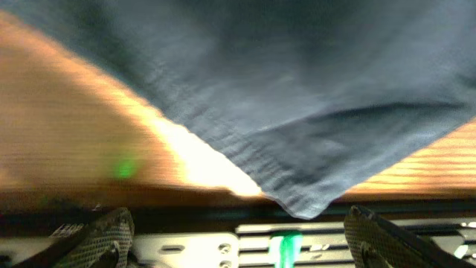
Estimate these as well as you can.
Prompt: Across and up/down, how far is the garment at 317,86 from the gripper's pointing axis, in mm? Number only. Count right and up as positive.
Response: (45, 36)

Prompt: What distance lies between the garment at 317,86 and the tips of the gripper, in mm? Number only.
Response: 86

